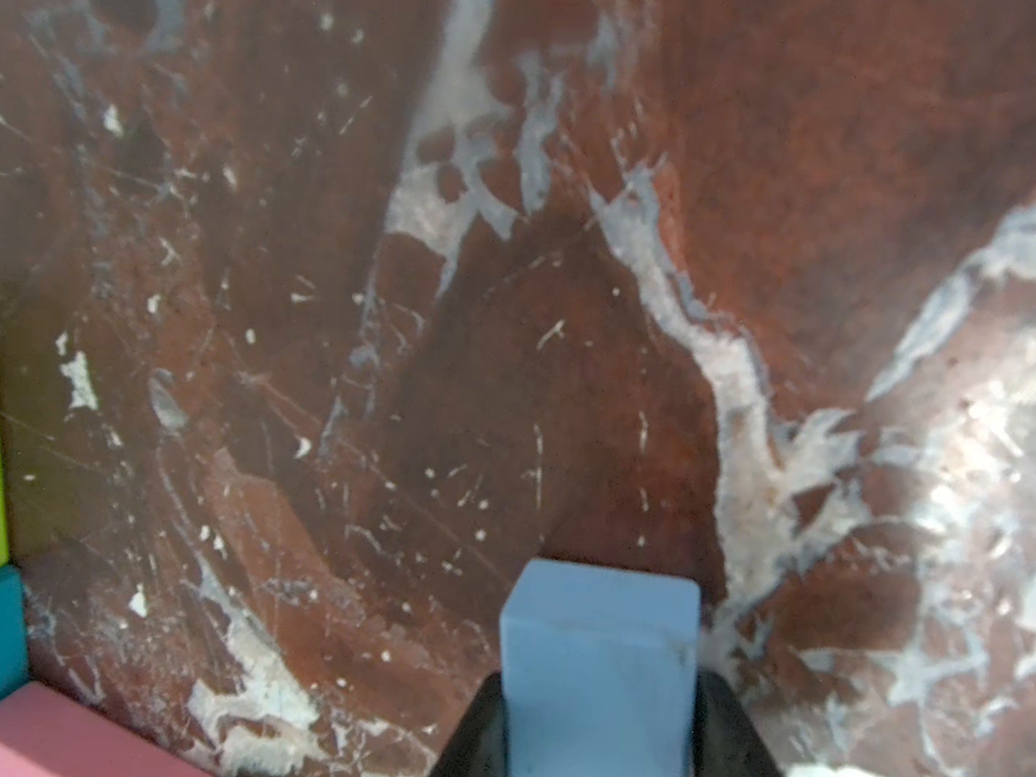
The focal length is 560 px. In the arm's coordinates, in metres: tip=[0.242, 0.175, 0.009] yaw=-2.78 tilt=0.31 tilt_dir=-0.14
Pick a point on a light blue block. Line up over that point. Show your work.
Light blue block: at (597, 704)
Going straight down, the gripper lands at: (603, 695)
Error right in the image ≈ 0.002 m
Error up in the image ≈ 0.010 m
Image right, in the arm's axes = (cos(yaw), sin(yaw)) = (cos(-2.78), sin(-2.78)) = (-0.935, -0.354)
Image up, in the arm's axes = (-sin(yaw), cos(yaw)) = (0.354, -0.935)
Move = error right * image right + error up * image up = 0.002 * (-0.935, -0.354) + 0.010 * (0.354, -0.935) = (0.002, -0.010) m
Goal = tip + move = (0.242, 0.175) + (0.002, -0.010) = (0.244, 0.165) m
Distance to move = sqrt(0.002^2 + (-0.010)^2) = 0.010 m
Lined up to begin with (within 0.02 m)? 0.010 < 0.02, so yes
